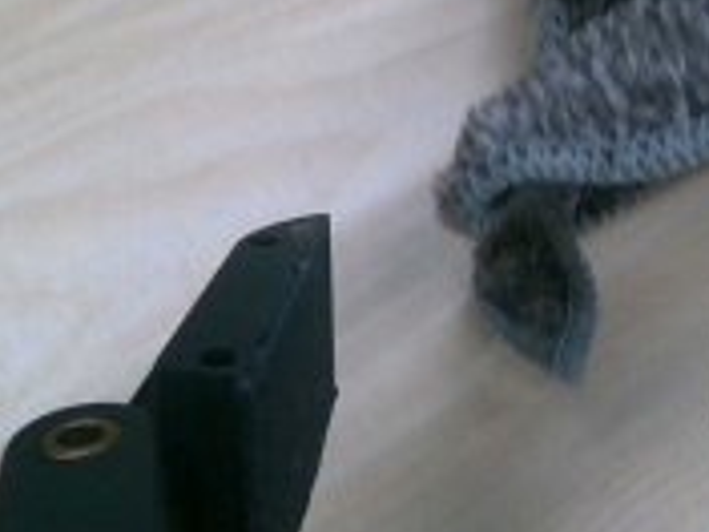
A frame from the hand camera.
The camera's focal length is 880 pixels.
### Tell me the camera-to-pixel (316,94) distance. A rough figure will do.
roughly 17cm

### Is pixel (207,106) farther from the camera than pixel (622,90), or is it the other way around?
pixel (207,106)

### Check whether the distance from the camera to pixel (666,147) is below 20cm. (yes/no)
yes

